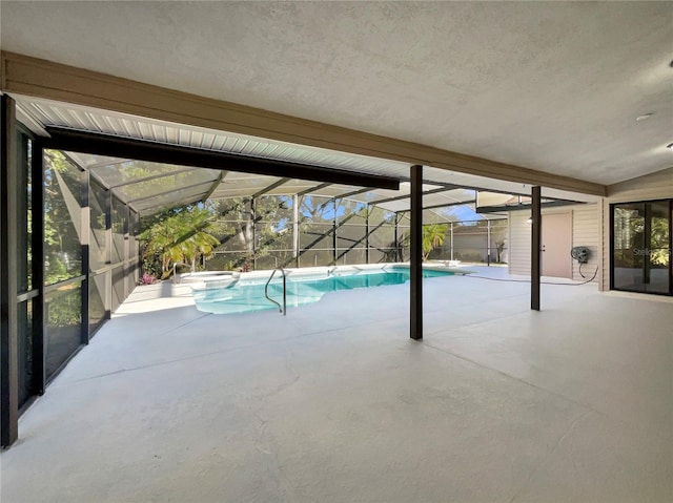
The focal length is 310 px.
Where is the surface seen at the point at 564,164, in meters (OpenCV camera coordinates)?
(4.10, -1.57, 5.53)

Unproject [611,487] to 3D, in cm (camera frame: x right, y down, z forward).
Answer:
(148, 127, 165)

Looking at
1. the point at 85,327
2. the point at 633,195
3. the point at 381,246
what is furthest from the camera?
the point at 381,246

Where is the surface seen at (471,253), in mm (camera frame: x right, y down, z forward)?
(7795, 121, 17734)

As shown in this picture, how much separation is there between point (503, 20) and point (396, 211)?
14470 millimetres

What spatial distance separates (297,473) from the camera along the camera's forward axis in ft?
5.87

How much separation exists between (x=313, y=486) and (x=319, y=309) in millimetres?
4393

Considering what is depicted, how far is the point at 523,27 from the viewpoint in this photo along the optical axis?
2.20 metres

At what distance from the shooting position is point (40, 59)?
2025 millimetres

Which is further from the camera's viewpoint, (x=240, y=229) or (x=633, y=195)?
(x=240, y=229)

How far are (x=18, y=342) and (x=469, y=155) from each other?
5.48 m

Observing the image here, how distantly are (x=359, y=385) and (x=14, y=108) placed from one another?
3376 millimetres

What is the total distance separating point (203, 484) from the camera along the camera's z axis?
171cm

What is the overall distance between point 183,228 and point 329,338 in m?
7.62

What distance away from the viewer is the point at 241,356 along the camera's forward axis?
3.61 m

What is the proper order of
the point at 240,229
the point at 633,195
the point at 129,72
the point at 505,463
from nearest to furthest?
the point at 505,463 → the point at 129,72 → the point at 633,195 → the point at 240,229

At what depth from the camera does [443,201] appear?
40.7 ft

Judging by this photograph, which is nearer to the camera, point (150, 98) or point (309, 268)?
point (150, 98)

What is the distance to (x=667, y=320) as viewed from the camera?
5.15 metres

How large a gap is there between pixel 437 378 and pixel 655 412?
161 cm

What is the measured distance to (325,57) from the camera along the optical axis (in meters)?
2.29

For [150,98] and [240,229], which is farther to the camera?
[240,229]

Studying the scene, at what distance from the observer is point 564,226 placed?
1037 cm
